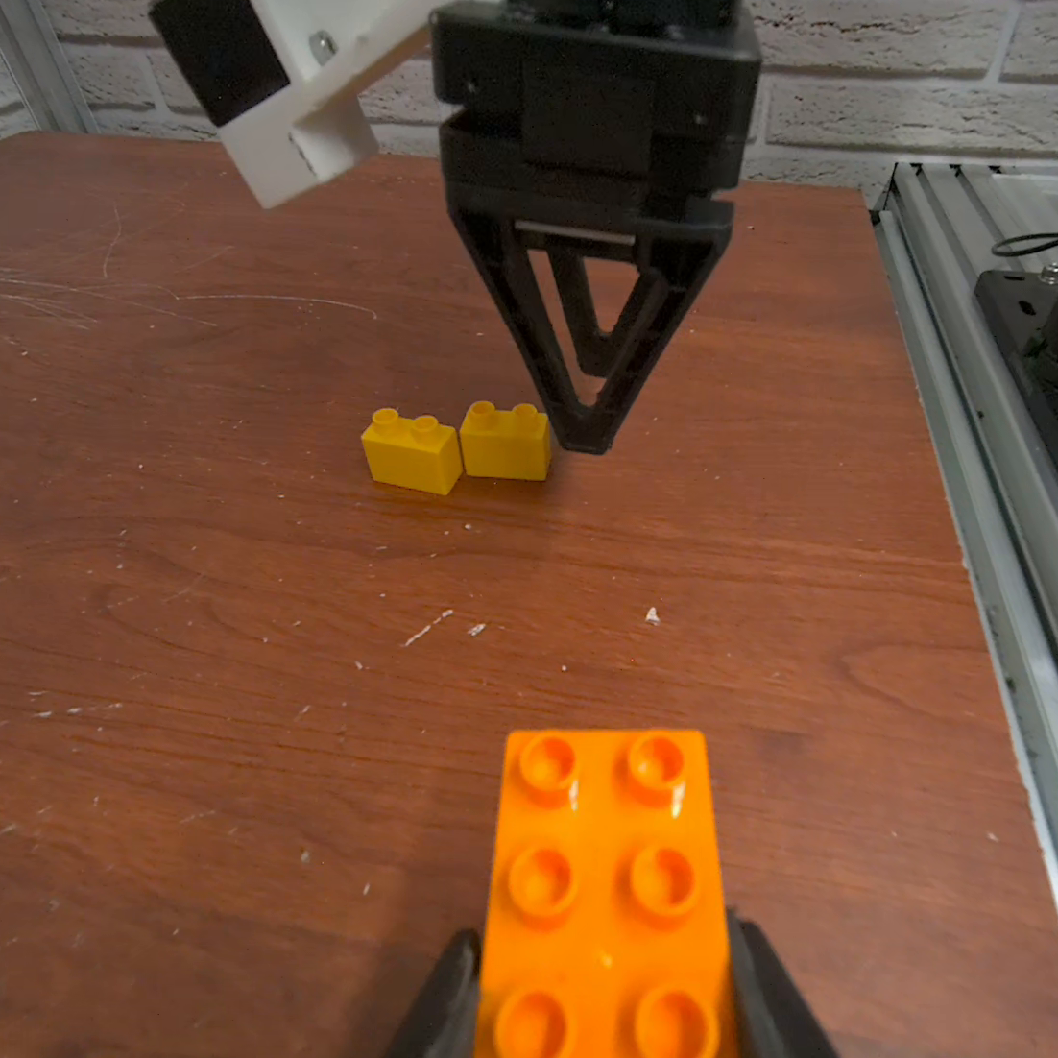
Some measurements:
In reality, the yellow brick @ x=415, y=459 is 36 millimetres wide.
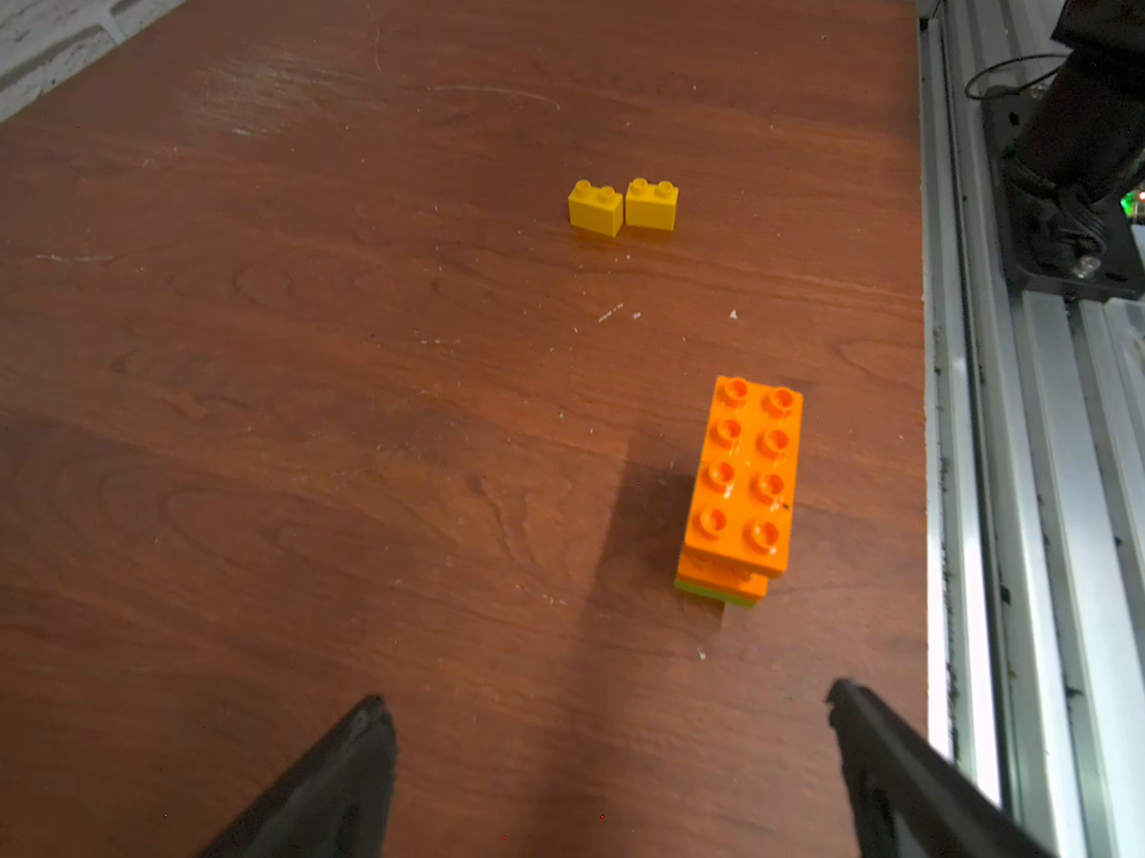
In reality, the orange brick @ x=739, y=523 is 33 millimetres wide.
